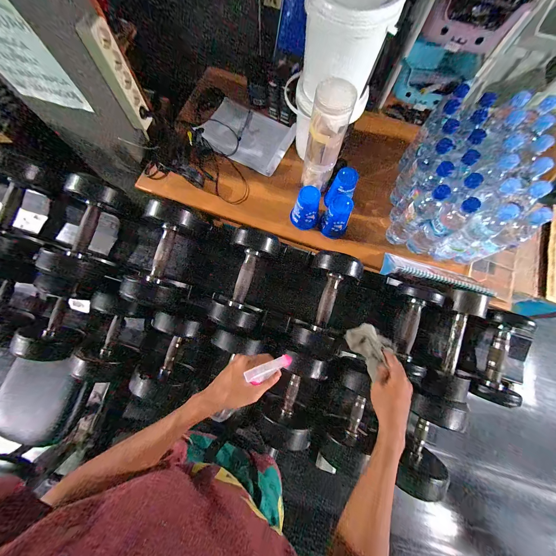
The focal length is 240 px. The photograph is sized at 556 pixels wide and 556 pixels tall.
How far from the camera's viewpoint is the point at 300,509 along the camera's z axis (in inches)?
24.97

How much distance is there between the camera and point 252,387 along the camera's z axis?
0.390 m

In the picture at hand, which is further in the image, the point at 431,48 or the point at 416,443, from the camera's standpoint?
the point at 431,48

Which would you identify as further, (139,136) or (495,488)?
(495,488)

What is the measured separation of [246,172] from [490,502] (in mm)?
2135

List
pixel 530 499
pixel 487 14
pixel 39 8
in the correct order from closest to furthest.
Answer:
pixel 39 8 → pixel 487 14 → pixel 530 499

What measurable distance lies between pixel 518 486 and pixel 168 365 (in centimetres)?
196.3

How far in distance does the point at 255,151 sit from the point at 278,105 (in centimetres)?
17.2

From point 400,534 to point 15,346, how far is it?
6.032ft

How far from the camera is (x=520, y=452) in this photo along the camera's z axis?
4.435 ft

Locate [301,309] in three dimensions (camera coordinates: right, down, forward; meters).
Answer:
(0.061, 0.084, 0.640)

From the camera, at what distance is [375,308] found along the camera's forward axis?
633 mm

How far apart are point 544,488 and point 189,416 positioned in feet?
6.495

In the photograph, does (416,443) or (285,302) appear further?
(416,443)

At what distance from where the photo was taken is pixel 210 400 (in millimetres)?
366

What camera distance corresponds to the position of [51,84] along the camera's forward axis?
1.860ft

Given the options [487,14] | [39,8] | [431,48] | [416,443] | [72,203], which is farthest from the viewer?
[431,48]

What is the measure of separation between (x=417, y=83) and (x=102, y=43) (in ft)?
4.519

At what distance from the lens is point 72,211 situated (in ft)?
2.166

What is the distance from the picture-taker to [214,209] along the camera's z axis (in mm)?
748

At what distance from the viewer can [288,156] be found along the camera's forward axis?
0.786m

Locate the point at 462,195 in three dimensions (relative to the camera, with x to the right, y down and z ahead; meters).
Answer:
(0.435, -0.195, 0.569)

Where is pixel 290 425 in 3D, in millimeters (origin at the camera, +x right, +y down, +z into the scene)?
(37, 450, 734)
